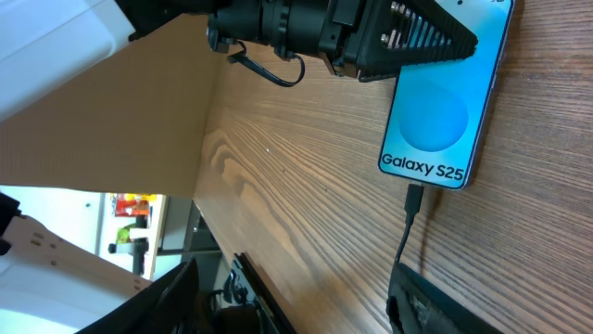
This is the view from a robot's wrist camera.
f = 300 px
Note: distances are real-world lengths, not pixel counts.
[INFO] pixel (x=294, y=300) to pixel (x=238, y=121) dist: 375 mm
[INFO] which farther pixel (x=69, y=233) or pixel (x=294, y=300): Pixel (x=69, y=233)
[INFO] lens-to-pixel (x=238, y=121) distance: 633 mm
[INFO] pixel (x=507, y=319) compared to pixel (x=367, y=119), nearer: Pixel (x=507, y=319)
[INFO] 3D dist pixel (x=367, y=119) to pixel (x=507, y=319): 207 mm
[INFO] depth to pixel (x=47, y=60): 195 mm
